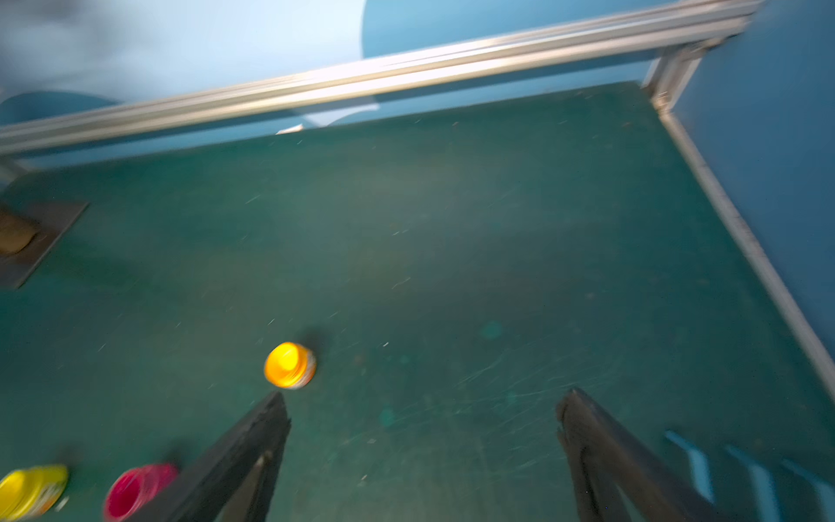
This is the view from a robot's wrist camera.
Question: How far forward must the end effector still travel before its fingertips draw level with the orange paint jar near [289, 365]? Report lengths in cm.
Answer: About 12.9 cm.

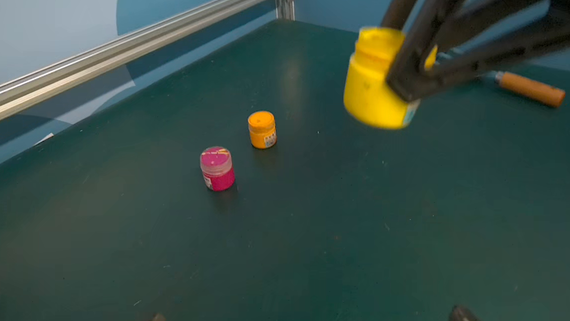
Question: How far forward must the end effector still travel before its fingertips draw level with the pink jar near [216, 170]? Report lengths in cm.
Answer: About 22.8 cm.

